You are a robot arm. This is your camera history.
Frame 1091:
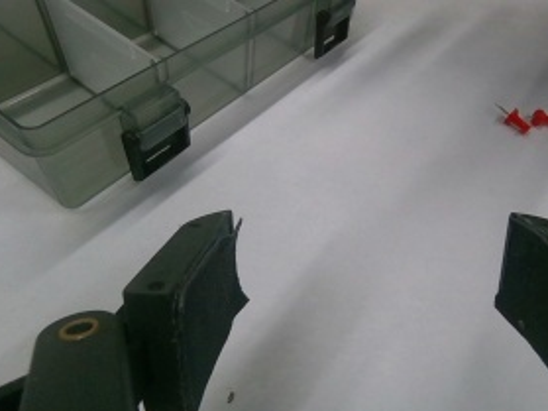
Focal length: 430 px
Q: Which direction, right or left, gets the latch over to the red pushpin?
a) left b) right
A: b)
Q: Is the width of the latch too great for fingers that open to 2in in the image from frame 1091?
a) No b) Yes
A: a)
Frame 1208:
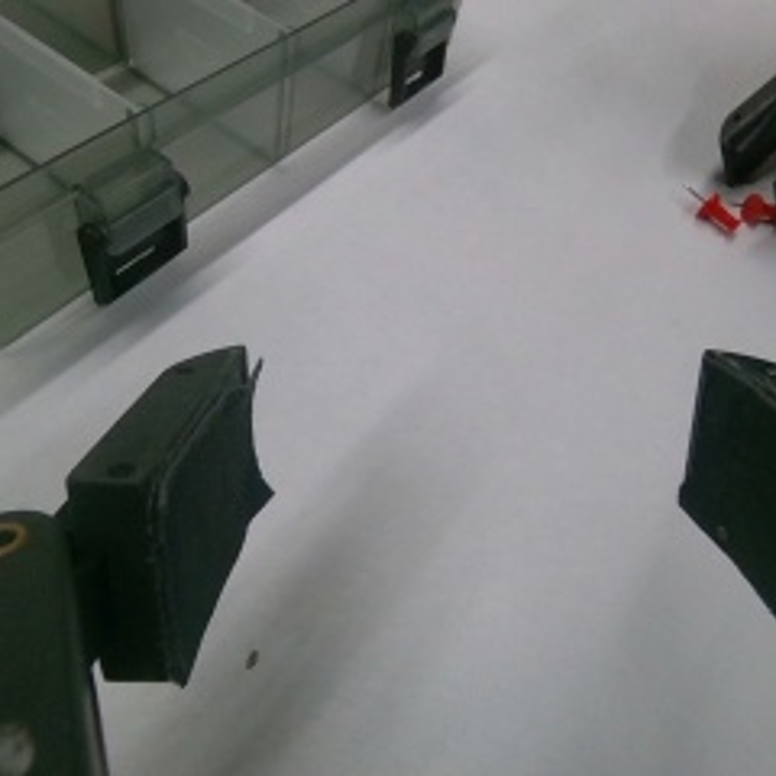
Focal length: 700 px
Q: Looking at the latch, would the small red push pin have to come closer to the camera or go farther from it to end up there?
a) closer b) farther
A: a)
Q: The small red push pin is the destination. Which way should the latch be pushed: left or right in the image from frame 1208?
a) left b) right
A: b)
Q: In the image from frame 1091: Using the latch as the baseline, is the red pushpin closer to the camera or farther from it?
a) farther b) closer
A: a)
